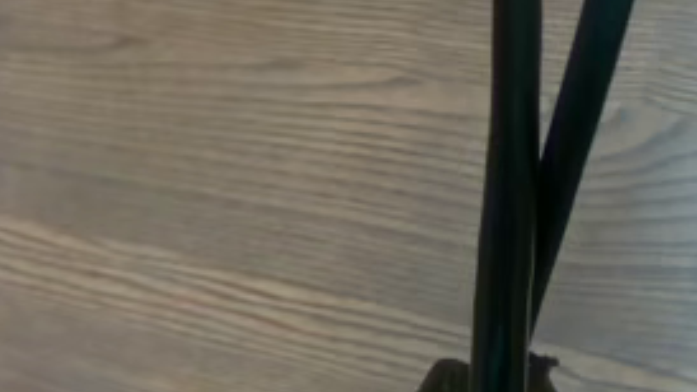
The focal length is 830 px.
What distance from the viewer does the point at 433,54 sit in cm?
44.6

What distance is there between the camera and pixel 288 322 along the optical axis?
0.467 m

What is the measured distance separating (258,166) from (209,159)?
31 mm

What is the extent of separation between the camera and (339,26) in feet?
1.543

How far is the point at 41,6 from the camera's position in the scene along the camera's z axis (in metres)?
0.558

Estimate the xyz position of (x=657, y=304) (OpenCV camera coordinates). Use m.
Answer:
(0.149, 0.053, 0.387)

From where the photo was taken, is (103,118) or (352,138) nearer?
(352,138)

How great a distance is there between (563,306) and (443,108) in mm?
121

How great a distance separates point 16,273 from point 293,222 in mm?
184

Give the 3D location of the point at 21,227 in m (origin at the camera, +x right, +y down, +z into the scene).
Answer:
(-0.193, 0.017, 0.546)

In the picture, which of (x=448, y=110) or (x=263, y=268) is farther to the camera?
(x=263, y=268)

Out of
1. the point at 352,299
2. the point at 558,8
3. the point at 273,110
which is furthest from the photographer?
the point at 273,110

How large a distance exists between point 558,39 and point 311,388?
22.5 centimetres

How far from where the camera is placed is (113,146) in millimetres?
525

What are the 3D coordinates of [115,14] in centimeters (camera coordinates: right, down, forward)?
(-14.1, -11.3, 53.4)

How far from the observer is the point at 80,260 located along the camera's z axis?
0.527 meters

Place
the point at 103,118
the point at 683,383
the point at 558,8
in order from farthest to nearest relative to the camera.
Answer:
1. the point at 103,118
2. the point at 558,8
3. the point at 683,383

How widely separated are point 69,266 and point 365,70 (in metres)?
0.213

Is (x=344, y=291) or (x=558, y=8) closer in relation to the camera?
(x=558, y=8)

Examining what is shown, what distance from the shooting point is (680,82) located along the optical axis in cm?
39.0

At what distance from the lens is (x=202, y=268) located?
49.2 cm

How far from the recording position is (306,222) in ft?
1.535

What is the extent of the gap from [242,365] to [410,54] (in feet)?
0.628
